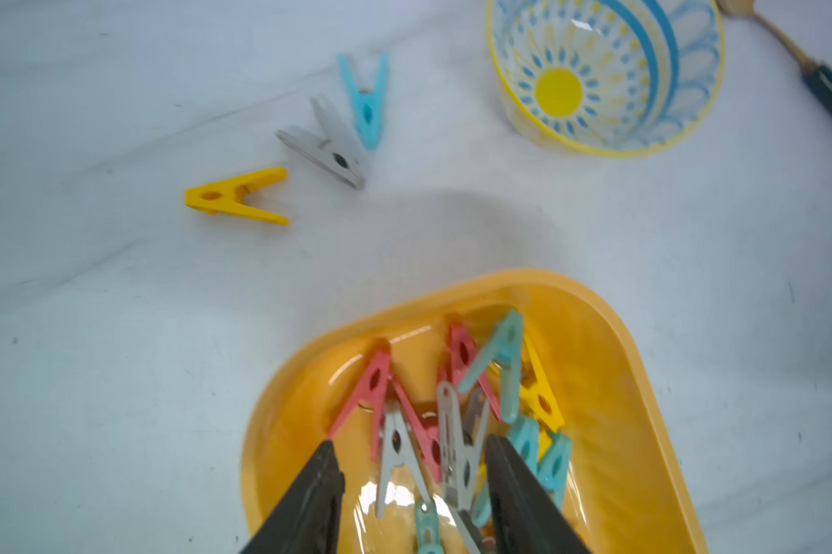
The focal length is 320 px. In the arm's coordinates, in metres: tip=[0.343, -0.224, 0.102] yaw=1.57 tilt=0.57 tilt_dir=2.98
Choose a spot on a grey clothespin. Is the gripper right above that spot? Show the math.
Grey clothespin: at (334, 152)
Where the gripper would land: (388, 386)
Offset right in the image ~ -0.031 m
Offset up in the image ~ 0.122 m
Image right, in the arm's axes = (cos(yaw), sin(yaw)) = (cos(1.57), sin(1.57)) = (0.001, 1.000)
Image up, in the arm's axes = (-sin(yaw), cos(yaw)) = (-1.000, 0.001)
Move = offset right * image right + offset up * image up = -0.031 * (0.001, 1.000) + 0.122 * (-1.000, 0.001) = (-0.122, -0.031) m
Goal = tip + move = (0.343, -0.224) + (-0.122, -0.031) = (0.221, -0.255) m
Length of the move = sqrt((-0.122)**2 + (-0.031)**2) = 0.126 m
Lined up (within 0.02 m)? 0.126 >= 0.02, so no
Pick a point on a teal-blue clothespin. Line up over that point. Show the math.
Teal-blue clothespin: at (366, 98)
Where the gripper would land: (388, 386)
Offset right in the image ~ -0.013 m
Offset up in the image ~ 0.152 m
Image right, in the arm's axes = (cos(yaw), sin(yaw)) = (cos(1.57), sin(1.57)) = (0.001, 1.000)
Image up, in the arm's axes = (-sin(yaw), cos(yaw)) = (-1.000, 0.001)
Move = offset right * image right + offset up * image up = -0.013 * (0.001, 1.000) + 0.152 * (-1.000, 0.001) = (-0.152, -0.013) m
Goal = tip + move = (0.343, -0.224) + (-0.152, -0.013) = (0.191, -0.237) m
Length of the move = sqrt((-0.152)**2 + (-0.013)**2) = 0.153 m
Lined up to begin with (within 0.02 m)? 0.153 >= 0.02, so no
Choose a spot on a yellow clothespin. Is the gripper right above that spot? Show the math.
Yellow clothespin: at (217, 197)
Where the gripper would land: (388, 386)
Offset right in the image ~ -0.095 m
Offset up in the image ~ 0.096 m
Image right, in the arm's axes = (cos(yaw), sin(yaw)) = (cos(1.57), sin(1.57)) = (0.001, 1.000)
Image up, in the arm's axes = (-sin(yaw), cos(yaw)) = (-1.000, 0.001)
Move = offset right * image right + offset up * image up = -0.095 * (0.001, 1.000) + 0.096 * (-1.000, 0.001) = (-0.096, -0.095) m
Goal = tip + move = (0.343, -0.224) + (-0.096, -0.095) = (0.247, -0.319) m
Length of the move = sqrt((-0.096)**2 + (-0.095)**2) = 0.135 m
Lined up (within 0.02 m)? 0.135 >= 0.02, so no
